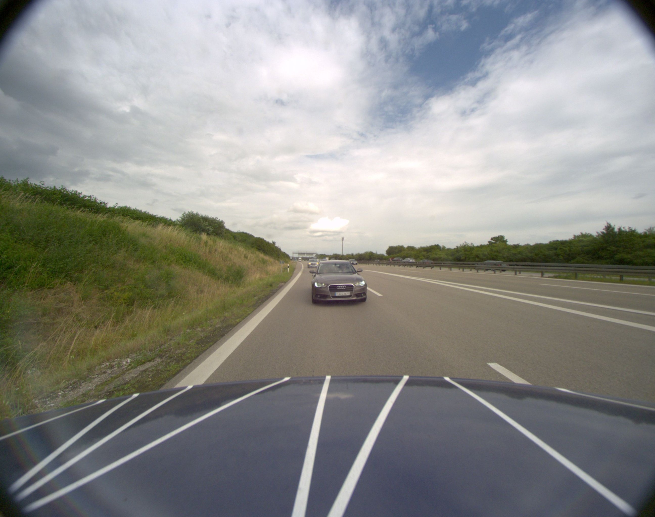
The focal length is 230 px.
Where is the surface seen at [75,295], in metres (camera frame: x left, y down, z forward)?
(7.29, 1.00, 6.61)

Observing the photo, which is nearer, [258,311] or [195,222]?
[258,311]

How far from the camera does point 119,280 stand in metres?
8.46

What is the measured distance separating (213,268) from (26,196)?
12.6 metres

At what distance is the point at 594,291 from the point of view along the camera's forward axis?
9.94 metres

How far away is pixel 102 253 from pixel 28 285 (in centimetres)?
321

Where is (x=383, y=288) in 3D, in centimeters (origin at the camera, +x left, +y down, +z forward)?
(-294, 147, 1242)

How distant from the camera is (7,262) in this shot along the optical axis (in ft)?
18.8

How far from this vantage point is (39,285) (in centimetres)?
600

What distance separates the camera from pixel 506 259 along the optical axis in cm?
4011

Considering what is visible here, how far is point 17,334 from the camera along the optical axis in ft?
15.9

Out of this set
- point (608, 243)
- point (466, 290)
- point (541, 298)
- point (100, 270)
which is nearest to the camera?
point (100, 270)

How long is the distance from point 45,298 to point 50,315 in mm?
630

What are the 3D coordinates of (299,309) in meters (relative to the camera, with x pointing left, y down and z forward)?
(0.98, 1.59, 7.55)

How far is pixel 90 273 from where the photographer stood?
7.47m

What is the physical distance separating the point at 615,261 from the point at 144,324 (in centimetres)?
4555

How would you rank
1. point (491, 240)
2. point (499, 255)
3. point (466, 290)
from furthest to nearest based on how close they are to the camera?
point (491, 240), point (499, 255), point (466, 290)

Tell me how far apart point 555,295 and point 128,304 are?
15758mm

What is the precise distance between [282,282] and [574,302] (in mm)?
14302

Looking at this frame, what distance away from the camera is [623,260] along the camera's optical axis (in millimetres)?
25627

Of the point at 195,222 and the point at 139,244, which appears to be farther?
the point at 195,222

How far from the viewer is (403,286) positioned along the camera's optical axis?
42.0 ft

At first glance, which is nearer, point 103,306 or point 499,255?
point 103,306
